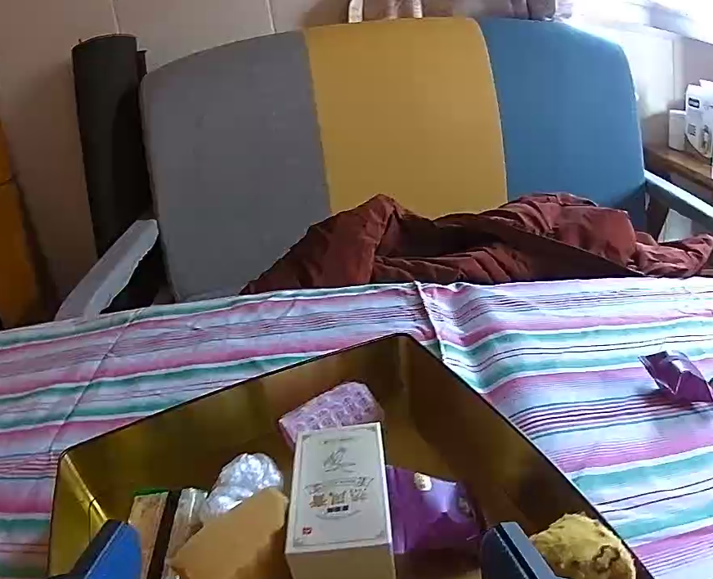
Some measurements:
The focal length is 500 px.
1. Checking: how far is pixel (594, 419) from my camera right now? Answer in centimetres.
34.9 centimetres
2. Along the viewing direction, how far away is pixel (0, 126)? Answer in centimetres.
113.1 centimetres
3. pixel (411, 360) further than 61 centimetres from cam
nope
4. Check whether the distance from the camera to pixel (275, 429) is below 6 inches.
nope
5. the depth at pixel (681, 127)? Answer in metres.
1.249 metres
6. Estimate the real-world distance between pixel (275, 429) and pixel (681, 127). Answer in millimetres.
1513 millimetres
